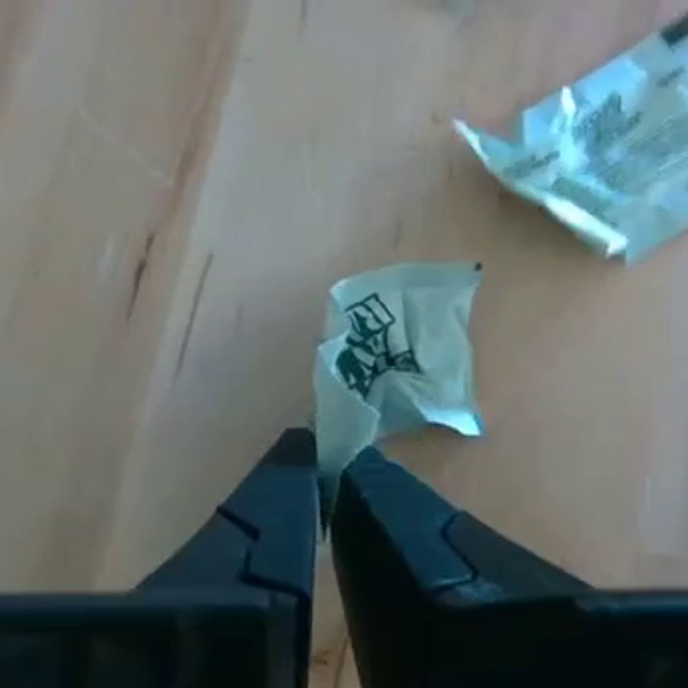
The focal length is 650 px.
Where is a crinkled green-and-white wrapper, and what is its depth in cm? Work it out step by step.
Position in the image: (649, 142)
Opposite edges: (589, 76), (682, 229)
Apparent size = √((682 - 589)² + (229 - 76)²) = 179 px
Actual size ≈ 3.4 cm
Distance = focal length · actual size / apparent size = 650 · 3.4 / 179 = 12.3 cm
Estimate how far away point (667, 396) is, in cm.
11.3
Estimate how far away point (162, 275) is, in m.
0.12
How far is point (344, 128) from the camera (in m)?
0.13
